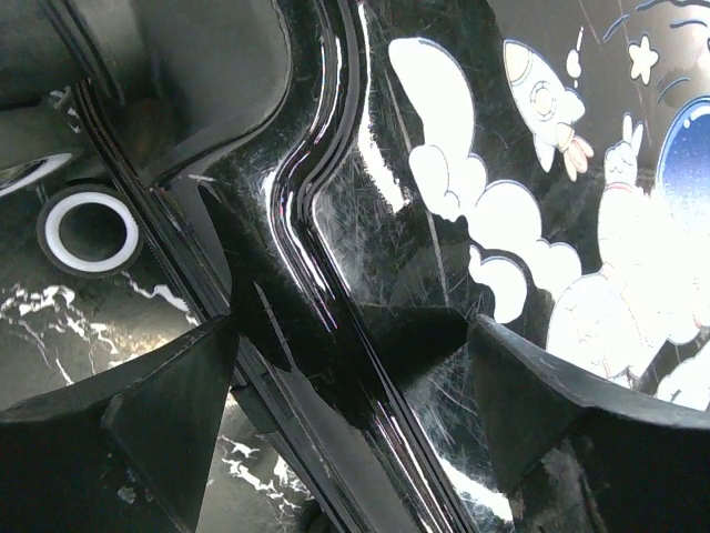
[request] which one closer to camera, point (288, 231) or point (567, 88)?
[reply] Point (288, 231)
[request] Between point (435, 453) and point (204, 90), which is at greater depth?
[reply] Point (435, 453)
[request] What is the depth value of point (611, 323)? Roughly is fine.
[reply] 191 mm
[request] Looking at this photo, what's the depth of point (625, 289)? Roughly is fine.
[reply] 193 mm
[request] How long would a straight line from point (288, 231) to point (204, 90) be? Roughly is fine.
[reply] 46 mm
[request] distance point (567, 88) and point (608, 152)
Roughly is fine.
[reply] 35 mm
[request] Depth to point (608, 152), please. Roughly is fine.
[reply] 183 mm
